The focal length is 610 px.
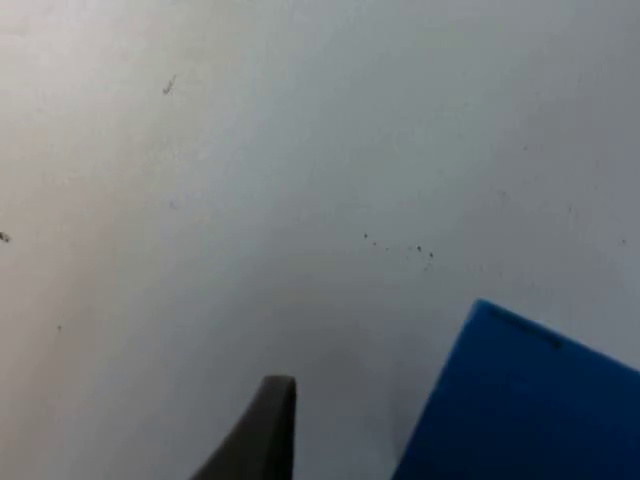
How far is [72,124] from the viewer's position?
200 millimetres

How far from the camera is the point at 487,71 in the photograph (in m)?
0.17

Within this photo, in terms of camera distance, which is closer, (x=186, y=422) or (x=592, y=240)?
(x=592, y=240)

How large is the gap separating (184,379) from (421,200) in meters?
0.09

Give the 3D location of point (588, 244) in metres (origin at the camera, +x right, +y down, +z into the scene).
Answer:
(0.070, -0.003, 0.160)

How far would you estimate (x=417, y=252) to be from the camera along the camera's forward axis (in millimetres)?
170

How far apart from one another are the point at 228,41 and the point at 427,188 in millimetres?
78

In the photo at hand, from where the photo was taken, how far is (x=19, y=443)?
0.19m

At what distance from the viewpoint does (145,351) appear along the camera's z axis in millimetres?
187

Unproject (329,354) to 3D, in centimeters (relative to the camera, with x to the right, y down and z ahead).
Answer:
(0.3, 2.8, 17.3)

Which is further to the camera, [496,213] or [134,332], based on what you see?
[134,332]

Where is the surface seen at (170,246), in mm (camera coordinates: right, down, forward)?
(-46, -3, 188)

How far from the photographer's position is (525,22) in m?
0.17

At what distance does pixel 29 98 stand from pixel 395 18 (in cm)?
12.3

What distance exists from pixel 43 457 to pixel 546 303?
0.515 ft

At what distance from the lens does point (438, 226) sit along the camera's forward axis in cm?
16.9

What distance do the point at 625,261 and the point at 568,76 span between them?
0.05m

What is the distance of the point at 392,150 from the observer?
175mm

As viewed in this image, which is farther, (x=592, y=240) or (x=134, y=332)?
(x=134, y=332)

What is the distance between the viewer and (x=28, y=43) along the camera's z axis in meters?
0.21

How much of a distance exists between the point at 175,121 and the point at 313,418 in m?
0.10
